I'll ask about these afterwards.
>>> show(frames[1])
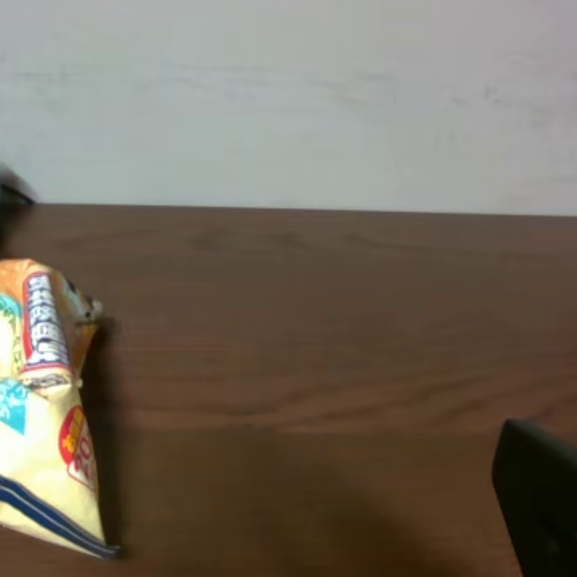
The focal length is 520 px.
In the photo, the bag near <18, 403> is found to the left of the gripper.
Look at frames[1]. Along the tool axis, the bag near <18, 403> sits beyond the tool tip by 4.5 inches.
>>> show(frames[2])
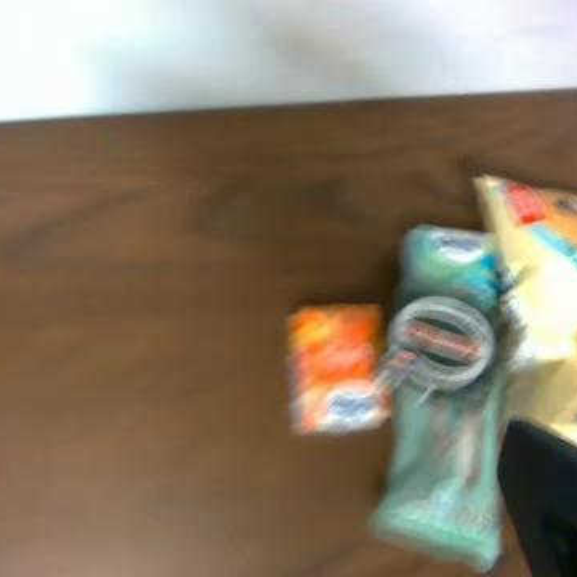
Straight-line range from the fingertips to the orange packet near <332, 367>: 9.5 inches.
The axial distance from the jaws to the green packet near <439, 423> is 7.0 inches.
